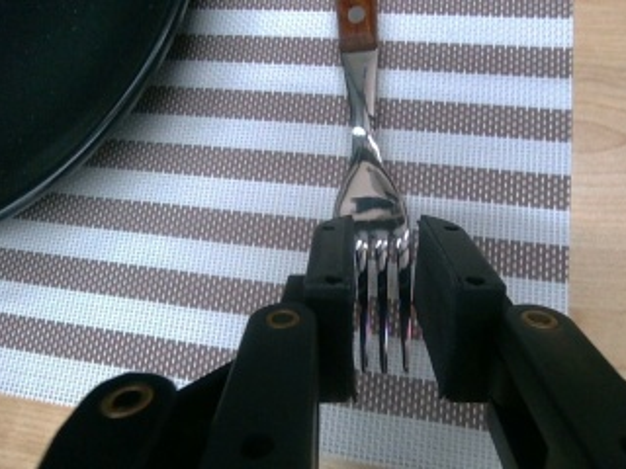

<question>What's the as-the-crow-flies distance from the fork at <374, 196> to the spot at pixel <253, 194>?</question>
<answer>About 4.7 cm.</answer>
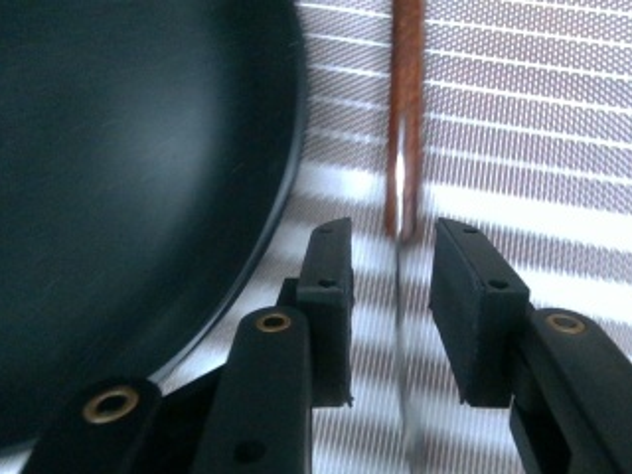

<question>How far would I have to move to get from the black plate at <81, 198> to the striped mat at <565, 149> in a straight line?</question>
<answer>About 16.4 cm.</answer>
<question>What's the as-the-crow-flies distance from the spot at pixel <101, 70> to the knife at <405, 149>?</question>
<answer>About 11.1 cm.</answer>
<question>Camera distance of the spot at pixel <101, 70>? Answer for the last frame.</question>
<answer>About 15.8 cm.</answer>
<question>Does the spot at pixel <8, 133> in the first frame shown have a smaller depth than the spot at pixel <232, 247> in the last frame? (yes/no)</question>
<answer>No.</answer>
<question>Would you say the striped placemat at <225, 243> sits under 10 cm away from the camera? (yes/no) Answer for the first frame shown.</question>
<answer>No.</answer>
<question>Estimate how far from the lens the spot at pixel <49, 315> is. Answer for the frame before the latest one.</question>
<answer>About 15.5 cm.</answer>
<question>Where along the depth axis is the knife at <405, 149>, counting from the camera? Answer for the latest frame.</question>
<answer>About 14.0 cm.</answer>
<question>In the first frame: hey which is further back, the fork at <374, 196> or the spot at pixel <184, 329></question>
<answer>The spot at pixel <184, 329>.</answer>
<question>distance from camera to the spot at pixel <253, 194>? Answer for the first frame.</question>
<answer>About 14.8 cm.</answer>
